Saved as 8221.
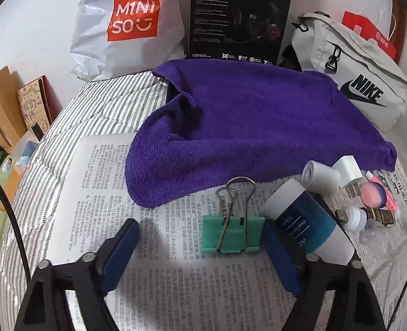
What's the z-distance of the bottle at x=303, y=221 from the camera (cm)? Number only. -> 9.5
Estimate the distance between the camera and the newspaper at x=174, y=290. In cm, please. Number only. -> 9.0
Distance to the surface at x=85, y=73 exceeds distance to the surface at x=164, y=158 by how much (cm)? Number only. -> 14.5
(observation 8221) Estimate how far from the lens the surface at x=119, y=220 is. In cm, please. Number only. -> 11.8
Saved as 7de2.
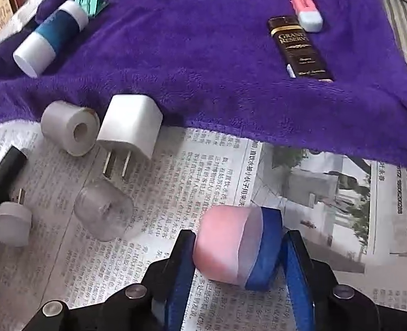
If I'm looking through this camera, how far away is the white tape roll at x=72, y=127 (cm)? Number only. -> 15.3
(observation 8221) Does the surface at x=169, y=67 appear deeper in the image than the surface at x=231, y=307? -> Yes.
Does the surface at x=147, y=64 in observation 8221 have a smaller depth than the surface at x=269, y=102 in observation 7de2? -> No.
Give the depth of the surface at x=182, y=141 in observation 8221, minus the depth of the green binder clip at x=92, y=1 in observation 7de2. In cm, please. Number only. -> -12.2
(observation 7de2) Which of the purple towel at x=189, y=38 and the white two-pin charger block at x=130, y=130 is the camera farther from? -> purple towel
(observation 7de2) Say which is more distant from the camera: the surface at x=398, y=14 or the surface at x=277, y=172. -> surface at x=398, y=14
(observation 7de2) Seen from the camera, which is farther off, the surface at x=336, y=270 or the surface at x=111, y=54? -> surface at x=111, y=54
